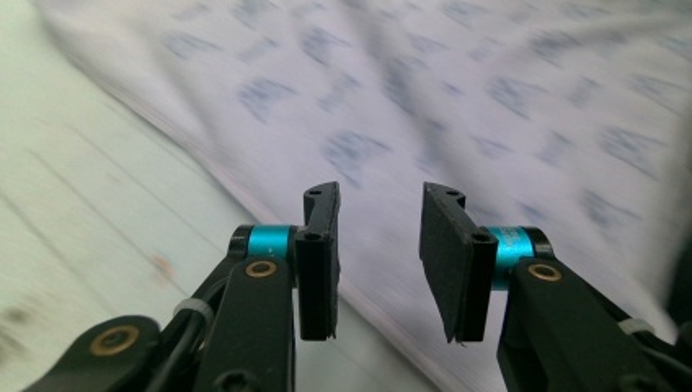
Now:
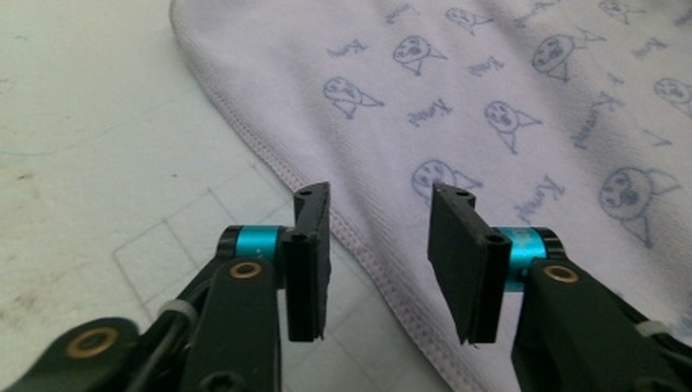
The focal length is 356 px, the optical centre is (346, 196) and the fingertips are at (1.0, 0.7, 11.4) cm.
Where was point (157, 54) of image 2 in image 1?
[25, 35]
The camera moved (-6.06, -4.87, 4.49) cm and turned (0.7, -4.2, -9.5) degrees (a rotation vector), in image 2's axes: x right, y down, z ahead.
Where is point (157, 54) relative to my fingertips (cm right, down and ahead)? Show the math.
Match in image 1: (25, 35)
Lens distortion: small
Corrected for the turn = (25, 35) rotated by (-0.7, 4.2, 9.5) degrees = (99, 4)
Disparity in x = 99 - 157 = -58 px
Pixels from centre = 99 - 346 = -247 px
Depth = (focal length * move right - pixels from centre * move ahead) / disparity = (356 * (-6.06) - (-247) * 4.49) / (-58) = (-2157.36 - (-1109.03)) / (-58) = -1048.33 / (-58) = 18.1 cm
Right of the camera = (x - centre x) * depth / focal length = (157 - 346) * 18.1 / 356 = -9.6 cm
Down from the camera = (y - centre y) * depth / focal length = (54 - 196) * 18.1 / 356 = -7.2 cm
From the fingertips = (right, down, depth) - fingertips = (-9.6, -7.2, 18.1) - (1.0, 0.7, 11.4) = (-10.6, -7.9, 6.7) cm
Between the fingers? no
